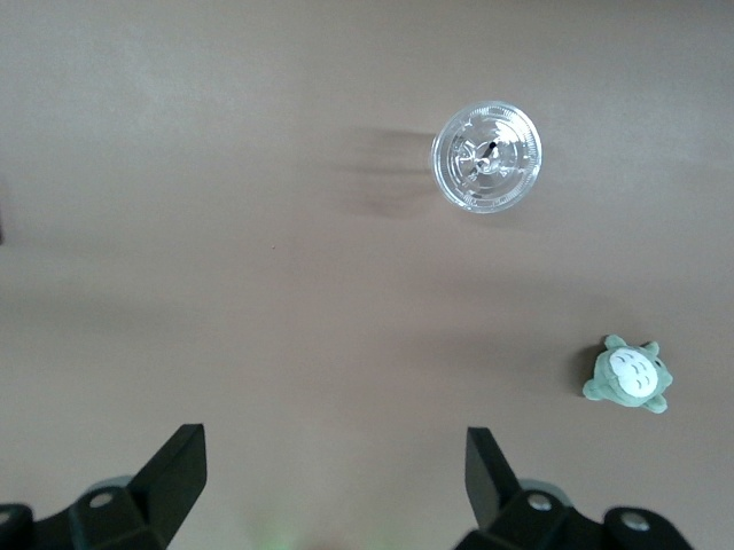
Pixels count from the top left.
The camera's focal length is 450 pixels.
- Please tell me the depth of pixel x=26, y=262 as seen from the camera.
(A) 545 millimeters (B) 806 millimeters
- (A) 545 millimeters
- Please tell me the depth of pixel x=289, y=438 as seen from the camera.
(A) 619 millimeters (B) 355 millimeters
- (A) 619 millimeters
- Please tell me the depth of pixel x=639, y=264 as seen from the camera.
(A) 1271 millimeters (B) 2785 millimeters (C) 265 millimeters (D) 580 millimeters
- (D) 580 millimeters
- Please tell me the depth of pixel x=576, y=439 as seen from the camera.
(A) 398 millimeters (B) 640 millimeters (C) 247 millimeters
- (B) 640 millimeters
